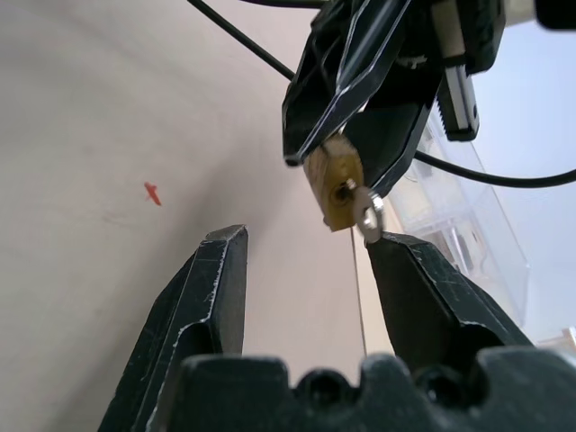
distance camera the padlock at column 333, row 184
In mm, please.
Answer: 90mm.
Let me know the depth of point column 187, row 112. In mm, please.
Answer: 250mm.
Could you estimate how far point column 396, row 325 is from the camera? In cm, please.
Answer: 8.4cm.
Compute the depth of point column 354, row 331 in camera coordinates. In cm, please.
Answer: 31.6cm.
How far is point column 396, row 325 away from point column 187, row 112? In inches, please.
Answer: 8.5in.
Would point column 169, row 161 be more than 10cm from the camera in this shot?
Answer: Yep.
